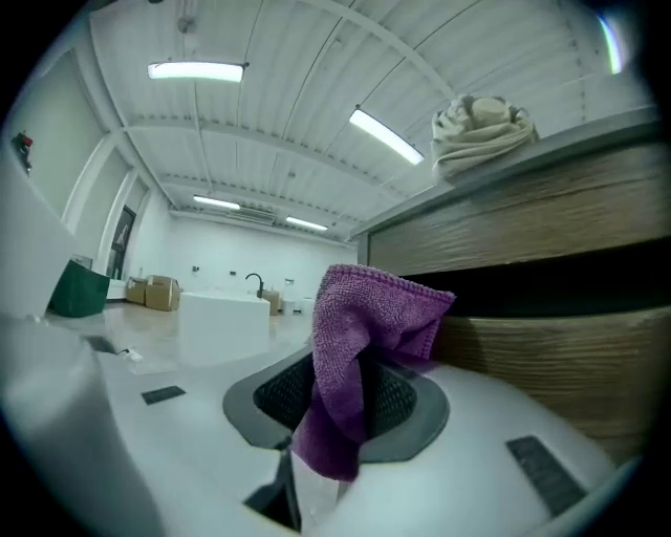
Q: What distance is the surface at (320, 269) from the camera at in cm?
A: Looks like 558 centimeters.
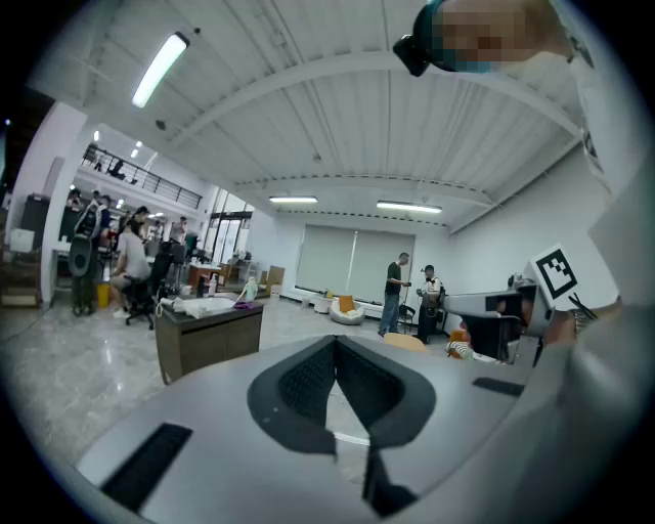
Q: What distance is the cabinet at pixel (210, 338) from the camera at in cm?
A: Looks like 80 centimeters.
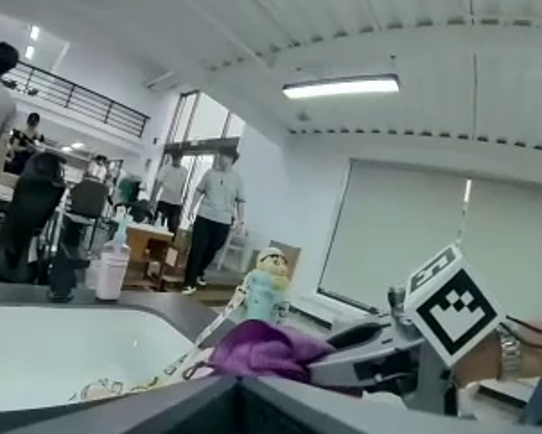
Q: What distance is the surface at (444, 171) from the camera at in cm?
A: Looks like 350 centimeters.
